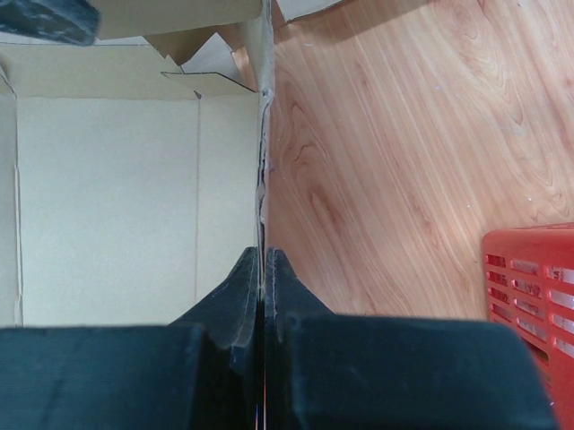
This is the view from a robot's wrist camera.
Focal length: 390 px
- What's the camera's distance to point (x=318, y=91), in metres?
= 0.363
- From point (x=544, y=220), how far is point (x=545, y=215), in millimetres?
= 5
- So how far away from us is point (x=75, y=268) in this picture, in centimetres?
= 36.4
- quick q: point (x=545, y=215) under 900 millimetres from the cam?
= Yes
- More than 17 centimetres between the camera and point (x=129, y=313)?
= Yes
